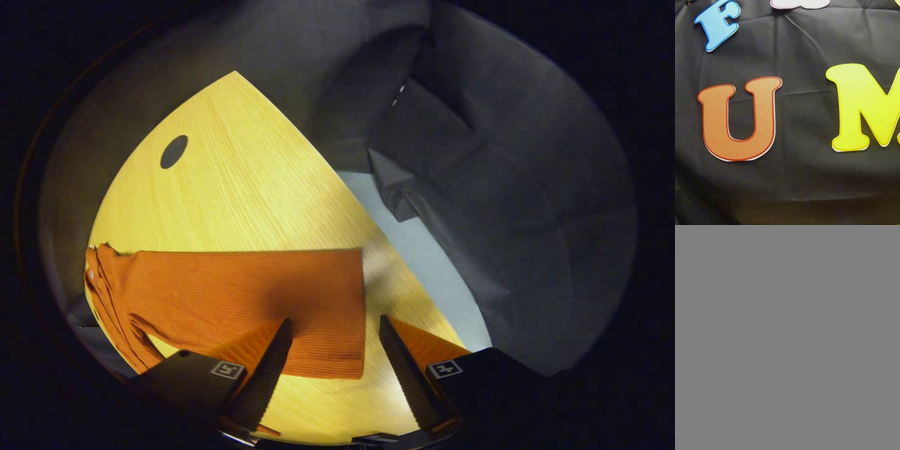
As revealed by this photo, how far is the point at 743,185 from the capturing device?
610 mm

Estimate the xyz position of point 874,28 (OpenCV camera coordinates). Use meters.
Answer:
(0.268, -0.346, 0.583)

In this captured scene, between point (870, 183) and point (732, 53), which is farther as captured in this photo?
point (732, 53)

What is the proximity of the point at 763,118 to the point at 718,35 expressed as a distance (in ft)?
1.482

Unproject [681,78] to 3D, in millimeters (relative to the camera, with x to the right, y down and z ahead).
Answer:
(-431, -175, 710)

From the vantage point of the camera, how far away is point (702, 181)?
646 mm

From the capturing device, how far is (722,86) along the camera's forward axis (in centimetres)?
67.5

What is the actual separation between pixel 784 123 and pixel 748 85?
19.7 centimetres

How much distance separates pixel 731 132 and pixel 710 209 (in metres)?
0.398

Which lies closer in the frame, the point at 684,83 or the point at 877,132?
the point at 877,132

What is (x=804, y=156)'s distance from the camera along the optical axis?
1.866ft

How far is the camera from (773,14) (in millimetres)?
681

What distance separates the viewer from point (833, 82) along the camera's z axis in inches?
22.97

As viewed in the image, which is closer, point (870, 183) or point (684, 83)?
point (870, 183)

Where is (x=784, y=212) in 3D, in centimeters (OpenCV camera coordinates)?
(-2.7, 38.3, 59.6)

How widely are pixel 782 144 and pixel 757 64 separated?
31.7cm

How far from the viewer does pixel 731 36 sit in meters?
0.703

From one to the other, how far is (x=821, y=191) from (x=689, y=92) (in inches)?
24.74

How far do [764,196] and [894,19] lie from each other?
84.0cm

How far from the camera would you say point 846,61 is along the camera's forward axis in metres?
0.584

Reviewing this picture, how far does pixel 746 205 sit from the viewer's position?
0.627m
